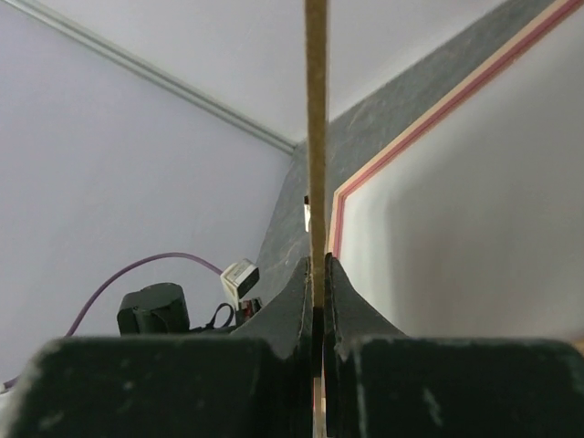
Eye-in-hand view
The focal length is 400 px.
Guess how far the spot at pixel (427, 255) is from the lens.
406 millimetres
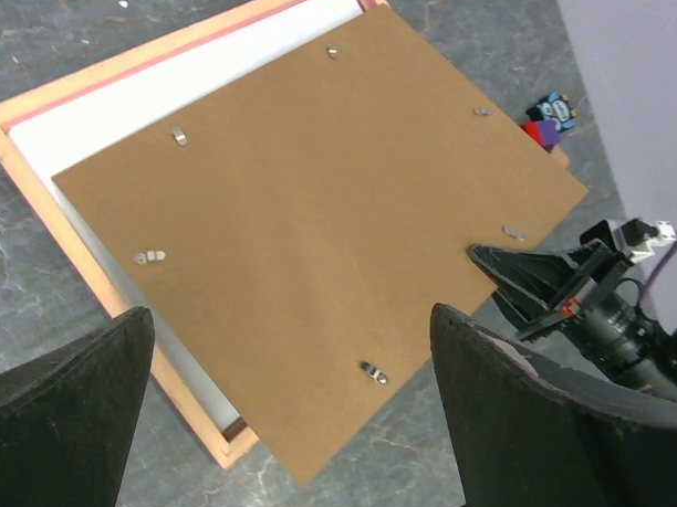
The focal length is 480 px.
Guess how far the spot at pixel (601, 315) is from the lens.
410 millimetres
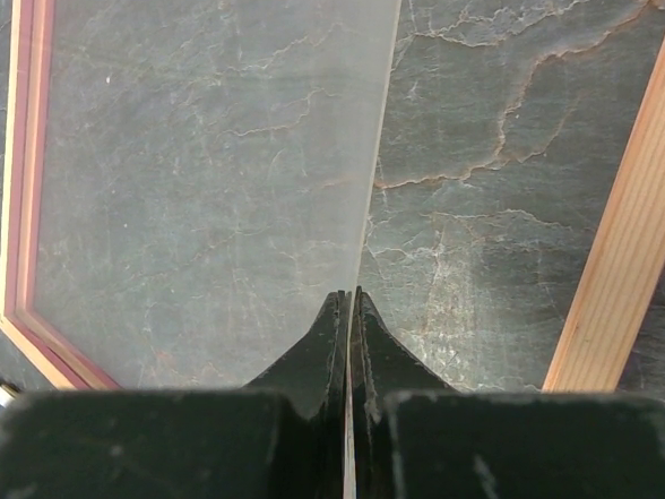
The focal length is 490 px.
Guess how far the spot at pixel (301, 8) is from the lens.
221 millimetres
